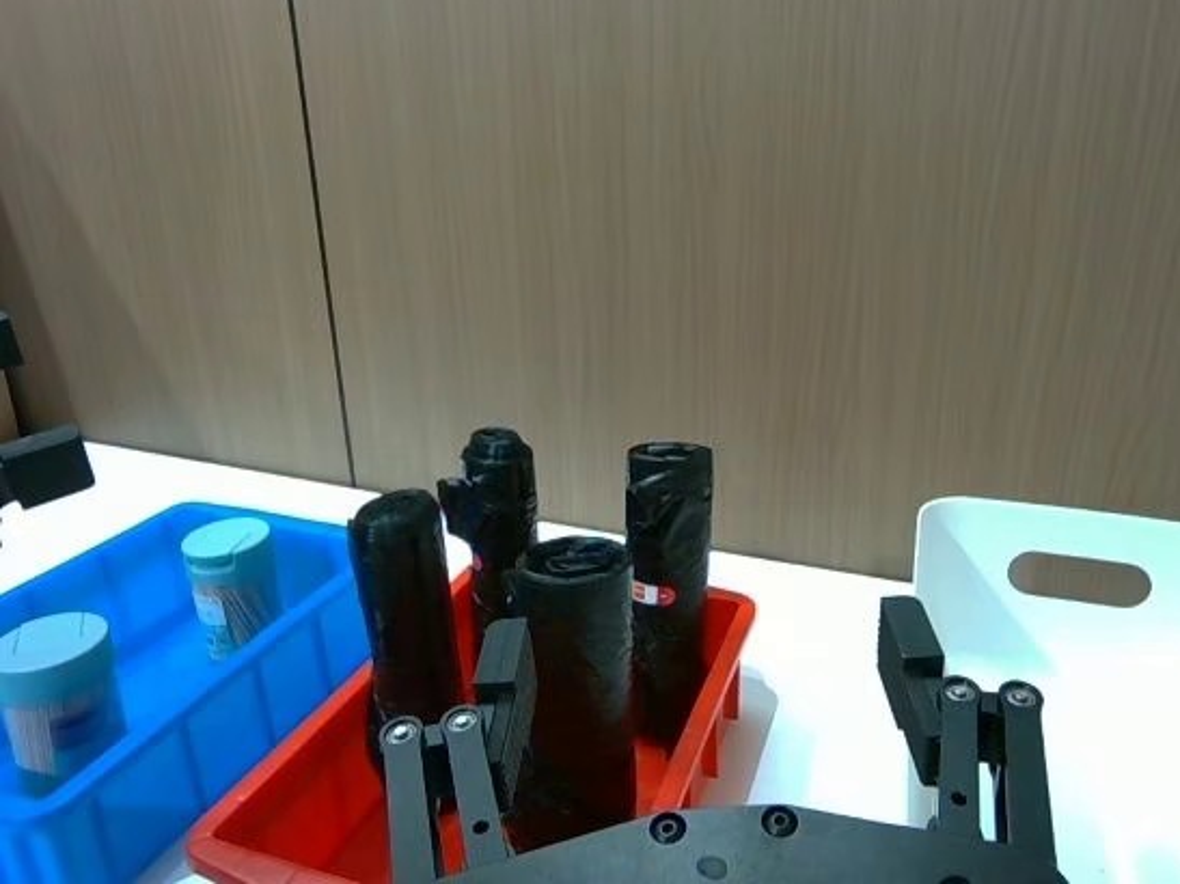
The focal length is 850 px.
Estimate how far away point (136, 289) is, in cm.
75.6
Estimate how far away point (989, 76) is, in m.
0.511
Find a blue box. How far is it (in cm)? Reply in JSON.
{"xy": [203, 716], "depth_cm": 40.1}
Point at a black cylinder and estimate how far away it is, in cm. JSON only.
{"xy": [669, 473], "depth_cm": 42.6}
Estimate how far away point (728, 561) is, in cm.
65.3
